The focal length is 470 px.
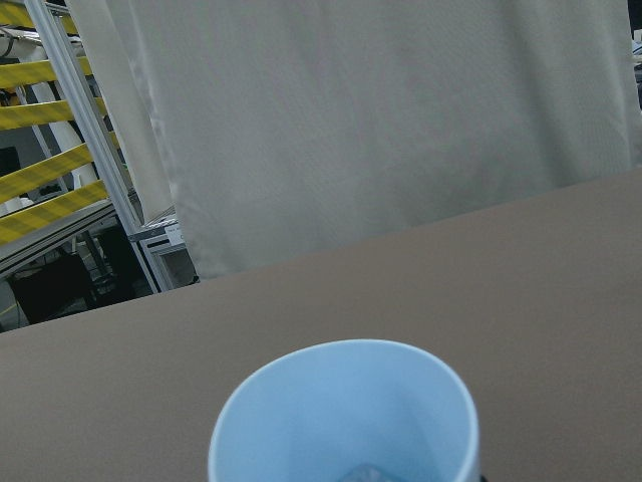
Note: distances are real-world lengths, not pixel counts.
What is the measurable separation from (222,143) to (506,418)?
96.2 cm

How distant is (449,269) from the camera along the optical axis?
379mm

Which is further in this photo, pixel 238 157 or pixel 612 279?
pixel 238 157

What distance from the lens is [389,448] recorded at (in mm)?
195

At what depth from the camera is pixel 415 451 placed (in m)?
0.187

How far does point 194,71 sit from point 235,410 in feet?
3.265

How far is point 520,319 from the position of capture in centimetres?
28.5

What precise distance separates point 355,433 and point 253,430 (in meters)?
0.048

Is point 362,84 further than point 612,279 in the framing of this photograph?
Yes

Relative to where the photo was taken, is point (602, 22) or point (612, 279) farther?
point (602, 22)

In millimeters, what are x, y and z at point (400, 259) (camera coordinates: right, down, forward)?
(73, 15, 430)

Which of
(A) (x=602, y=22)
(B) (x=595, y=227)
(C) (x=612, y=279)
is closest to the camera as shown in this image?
(C) (x=612, y=279)

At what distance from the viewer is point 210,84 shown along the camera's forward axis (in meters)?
1.035

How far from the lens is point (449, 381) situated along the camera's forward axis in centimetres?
16.6

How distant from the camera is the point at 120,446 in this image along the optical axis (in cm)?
28.8

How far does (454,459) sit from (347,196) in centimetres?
93.1

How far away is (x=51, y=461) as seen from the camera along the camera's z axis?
0.965ft

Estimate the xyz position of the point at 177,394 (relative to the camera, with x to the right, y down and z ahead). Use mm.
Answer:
(-101, 105, 326)

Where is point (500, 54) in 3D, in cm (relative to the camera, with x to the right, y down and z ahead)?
(36.7, -38.8, 95.8)

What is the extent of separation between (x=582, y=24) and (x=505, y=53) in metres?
0.149

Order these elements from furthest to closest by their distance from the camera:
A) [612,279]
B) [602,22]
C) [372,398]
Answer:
[602,22], [612,279], [372,398]

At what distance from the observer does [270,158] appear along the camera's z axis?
3.516 ft

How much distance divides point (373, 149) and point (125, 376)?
792 mm
